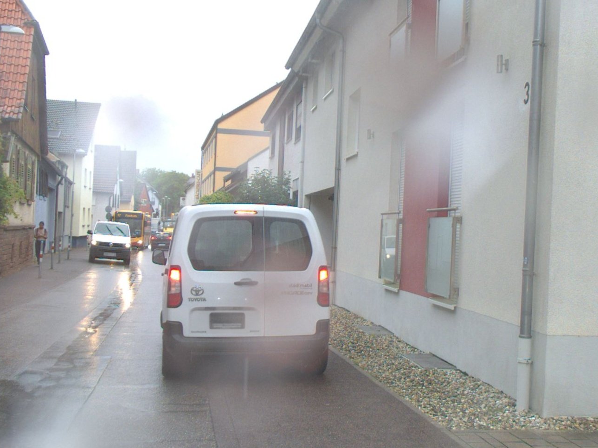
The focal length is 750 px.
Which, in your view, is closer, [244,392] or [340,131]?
[244,392]

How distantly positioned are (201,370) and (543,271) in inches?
135

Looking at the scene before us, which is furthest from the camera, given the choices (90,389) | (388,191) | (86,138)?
(86,138)

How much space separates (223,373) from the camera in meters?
7.60

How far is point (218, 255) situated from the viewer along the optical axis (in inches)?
299

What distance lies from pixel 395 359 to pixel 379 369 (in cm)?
98

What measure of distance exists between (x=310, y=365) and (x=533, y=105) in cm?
329

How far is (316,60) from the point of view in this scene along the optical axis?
19.8 metres

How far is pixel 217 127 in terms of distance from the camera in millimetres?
56942

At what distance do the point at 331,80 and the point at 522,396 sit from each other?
1354 centimetres

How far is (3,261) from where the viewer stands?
70.1ft

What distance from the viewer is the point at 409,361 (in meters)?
9.17

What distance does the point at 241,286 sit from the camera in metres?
7.56

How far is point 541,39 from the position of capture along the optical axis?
6.73 meters

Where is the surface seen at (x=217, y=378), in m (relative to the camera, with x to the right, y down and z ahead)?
(-0.82, 1.48, 7.55)

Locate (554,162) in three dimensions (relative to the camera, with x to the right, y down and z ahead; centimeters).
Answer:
(229, -53, 664)

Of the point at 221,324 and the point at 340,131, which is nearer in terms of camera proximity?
the point at 221,324

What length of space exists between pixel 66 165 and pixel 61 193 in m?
1.81

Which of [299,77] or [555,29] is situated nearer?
[555,29]

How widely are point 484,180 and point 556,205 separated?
1733 millimetres

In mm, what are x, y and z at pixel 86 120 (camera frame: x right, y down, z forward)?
(-16340, -7624, 58687)

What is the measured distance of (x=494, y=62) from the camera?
815 cm

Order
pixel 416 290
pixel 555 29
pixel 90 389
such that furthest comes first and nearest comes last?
pixel 416 290 → pixel 90 389 → pixel 555 29
